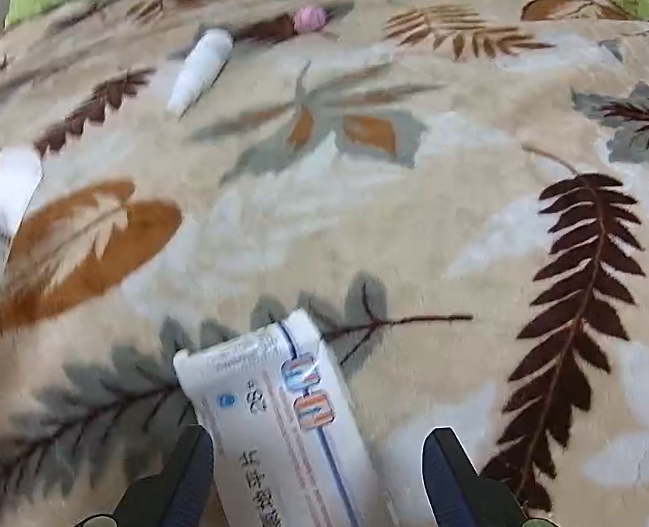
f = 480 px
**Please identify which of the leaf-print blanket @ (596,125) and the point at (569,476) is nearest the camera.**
The point at (569,476)

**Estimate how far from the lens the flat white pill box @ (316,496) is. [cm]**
13.1 cm

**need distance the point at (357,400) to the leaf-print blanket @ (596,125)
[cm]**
25.1 cm

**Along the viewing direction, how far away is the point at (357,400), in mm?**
167 mm

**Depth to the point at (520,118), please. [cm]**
28.4 cm

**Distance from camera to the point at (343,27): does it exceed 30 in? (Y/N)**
N

